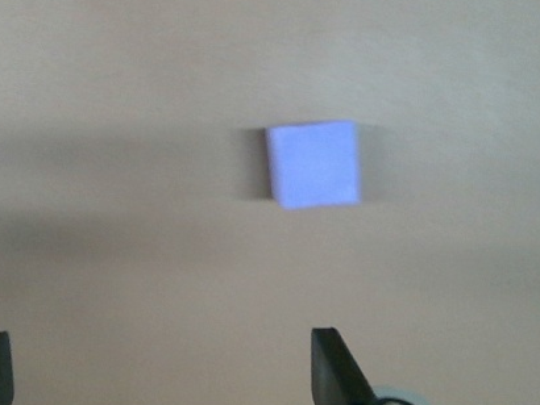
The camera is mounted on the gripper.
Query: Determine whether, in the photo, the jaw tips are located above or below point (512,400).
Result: Above.
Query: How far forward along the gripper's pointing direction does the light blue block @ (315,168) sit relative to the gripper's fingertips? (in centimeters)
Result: 21.5 cm.
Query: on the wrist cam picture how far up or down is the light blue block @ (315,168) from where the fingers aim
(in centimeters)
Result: Up: 2.2 cm.
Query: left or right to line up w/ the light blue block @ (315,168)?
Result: Right.
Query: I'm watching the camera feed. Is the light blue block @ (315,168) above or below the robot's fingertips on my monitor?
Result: Above.
